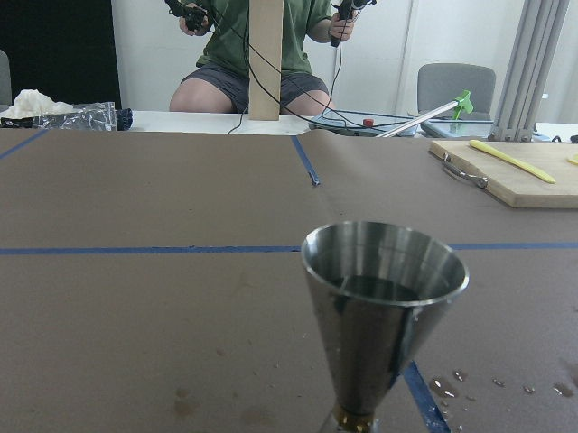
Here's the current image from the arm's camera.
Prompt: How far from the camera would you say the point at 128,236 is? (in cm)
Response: 36.8 cm

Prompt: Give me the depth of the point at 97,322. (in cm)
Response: 26.4 cm

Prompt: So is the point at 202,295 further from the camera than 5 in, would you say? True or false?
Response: true

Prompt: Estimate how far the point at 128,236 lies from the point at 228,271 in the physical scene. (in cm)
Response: 10.7 cm

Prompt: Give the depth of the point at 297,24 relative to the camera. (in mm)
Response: 1606 mm

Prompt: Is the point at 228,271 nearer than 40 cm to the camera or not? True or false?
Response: true

